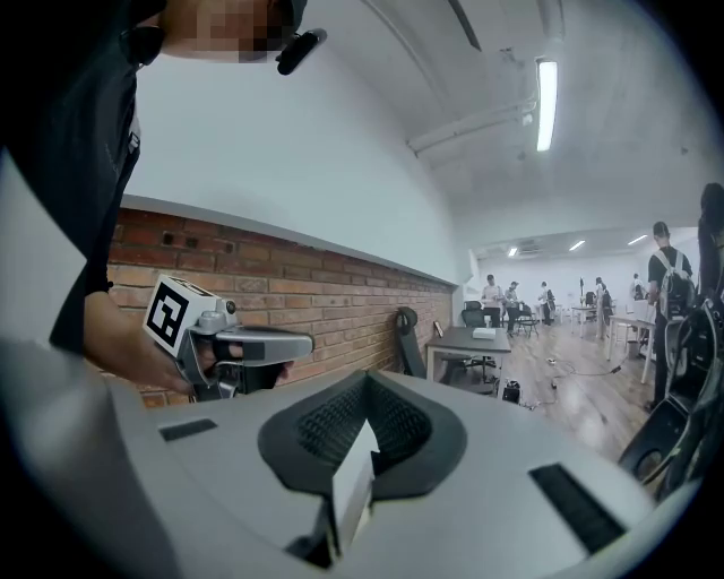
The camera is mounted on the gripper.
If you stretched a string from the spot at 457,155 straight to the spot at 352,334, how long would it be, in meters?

About 2.563 meters.

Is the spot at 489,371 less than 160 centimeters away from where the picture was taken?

Nope.

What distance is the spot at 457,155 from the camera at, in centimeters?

About 179.0 centimeters.

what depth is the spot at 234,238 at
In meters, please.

About 0.480 meters.

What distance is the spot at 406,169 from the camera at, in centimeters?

About 130.9 centimeters.

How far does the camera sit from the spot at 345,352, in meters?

About 0.833 meters.

